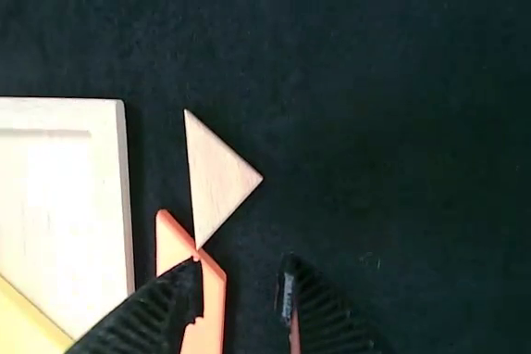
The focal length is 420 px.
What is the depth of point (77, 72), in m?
0.144
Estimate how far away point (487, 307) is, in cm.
15.6
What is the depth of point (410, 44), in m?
0.135
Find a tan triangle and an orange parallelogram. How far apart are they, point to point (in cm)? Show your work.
Tan triangle: at (212, 175), depth ≈ 14.1 cm
Orange parallelogram: at (203, 325), depth ≈ 16.1 cm
Offset in the image plane ≈ 5.6 cm
Depth offset = 16.1 - 14.1 = 2.0 cm
Distance = √(offset in the image plane² + depth offset²) = √(5.6² + 2.0²) = 5.9 cm
